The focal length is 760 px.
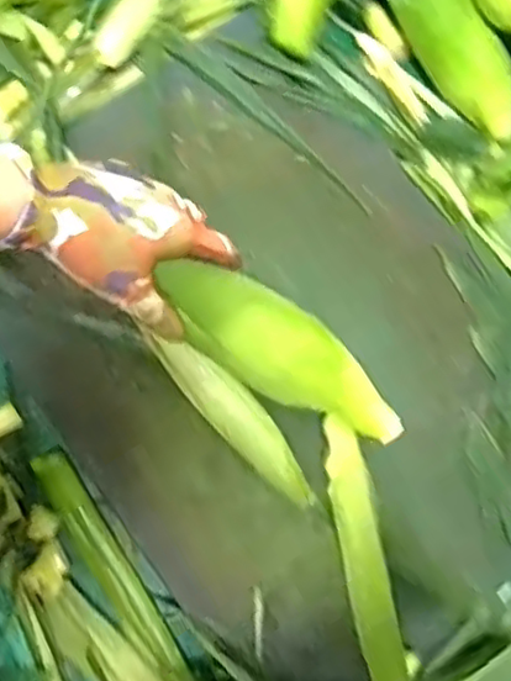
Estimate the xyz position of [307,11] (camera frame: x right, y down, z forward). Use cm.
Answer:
(3.9, -24.3, 53.7)

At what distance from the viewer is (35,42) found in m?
0.523

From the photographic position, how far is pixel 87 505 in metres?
0.531

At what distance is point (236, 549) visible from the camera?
1.753ft

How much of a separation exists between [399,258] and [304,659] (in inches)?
10.71

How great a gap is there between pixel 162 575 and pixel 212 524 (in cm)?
4.7

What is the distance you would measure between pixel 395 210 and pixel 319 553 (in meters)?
0.240

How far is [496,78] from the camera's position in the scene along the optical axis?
1.804 feet

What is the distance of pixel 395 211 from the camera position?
0.558 m

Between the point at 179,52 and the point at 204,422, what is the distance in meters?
0.263

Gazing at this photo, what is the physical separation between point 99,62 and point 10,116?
75mm

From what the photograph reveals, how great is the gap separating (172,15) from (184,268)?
216mm

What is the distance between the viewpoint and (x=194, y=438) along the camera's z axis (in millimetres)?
526

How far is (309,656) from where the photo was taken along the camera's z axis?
0.531m

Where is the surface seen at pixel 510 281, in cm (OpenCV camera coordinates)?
(17.9, -4.4, 55.5)

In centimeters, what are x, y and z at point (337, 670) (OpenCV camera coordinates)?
(4.9, 20.2, 52.8)

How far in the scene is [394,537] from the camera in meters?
0.549

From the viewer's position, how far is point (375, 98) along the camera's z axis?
570 millimetres
